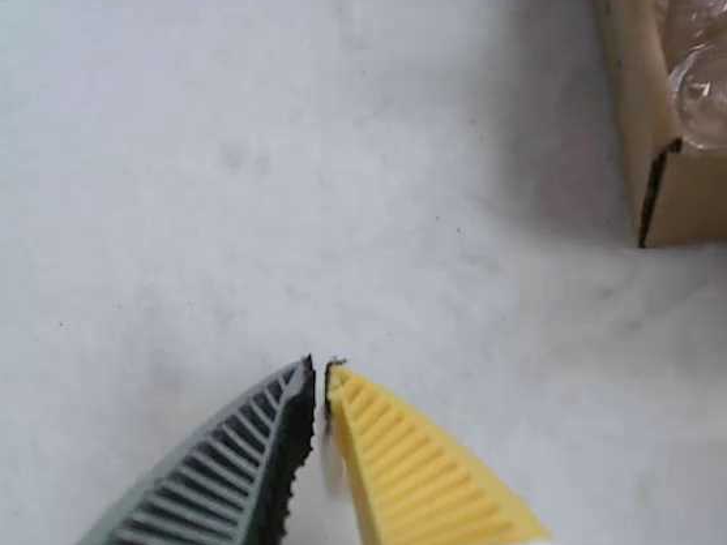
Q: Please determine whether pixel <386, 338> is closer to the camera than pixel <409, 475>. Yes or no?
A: no
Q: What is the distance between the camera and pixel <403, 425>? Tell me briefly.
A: From the lens, pixel <403, 425> is about 4.5 in away.
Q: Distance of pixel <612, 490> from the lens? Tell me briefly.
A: Pixel <612, 490> is at a depth of 5.7 in.
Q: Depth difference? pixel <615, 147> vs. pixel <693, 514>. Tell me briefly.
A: The depth gap between pixel <693, 514> and the farther pixel <615, 147> is 1.5 in.
